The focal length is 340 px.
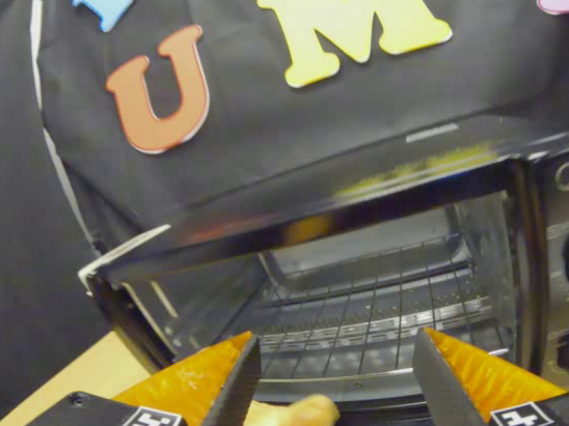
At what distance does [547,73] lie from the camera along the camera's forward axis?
17.40 inches

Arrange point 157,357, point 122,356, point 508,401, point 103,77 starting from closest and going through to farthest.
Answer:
point 508,401 < point 157,357 < point 122,356 < point 103,77

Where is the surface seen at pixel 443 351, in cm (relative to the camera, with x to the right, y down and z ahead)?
(6.4, 6.7, 11.6)

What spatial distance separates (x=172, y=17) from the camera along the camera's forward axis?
694mm

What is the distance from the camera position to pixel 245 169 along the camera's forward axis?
72.4cm

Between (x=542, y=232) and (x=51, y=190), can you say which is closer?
(x=542, y=232)

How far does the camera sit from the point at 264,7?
0.618m

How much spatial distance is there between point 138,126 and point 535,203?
0.885 metres

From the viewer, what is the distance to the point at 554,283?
11.7cm

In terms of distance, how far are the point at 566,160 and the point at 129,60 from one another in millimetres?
980

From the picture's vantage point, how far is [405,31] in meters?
0.540

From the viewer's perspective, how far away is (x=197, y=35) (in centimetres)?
68.4

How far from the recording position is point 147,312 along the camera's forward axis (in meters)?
0.235

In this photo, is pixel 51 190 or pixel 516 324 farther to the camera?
pixel 51 190

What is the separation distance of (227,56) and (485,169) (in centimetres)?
70.7

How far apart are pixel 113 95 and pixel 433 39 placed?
83.1cm

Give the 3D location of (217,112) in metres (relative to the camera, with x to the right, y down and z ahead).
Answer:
(-0.156, -0.254, 0.713)

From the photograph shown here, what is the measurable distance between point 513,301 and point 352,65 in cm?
59.5

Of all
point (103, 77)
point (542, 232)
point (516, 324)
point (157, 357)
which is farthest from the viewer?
point (103, 77)

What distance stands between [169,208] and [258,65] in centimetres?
45.1

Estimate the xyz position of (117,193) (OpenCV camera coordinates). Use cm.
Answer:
(-48.5, -6.1, 87.8)

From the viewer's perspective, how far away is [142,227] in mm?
879

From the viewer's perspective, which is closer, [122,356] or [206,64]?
[122,356]
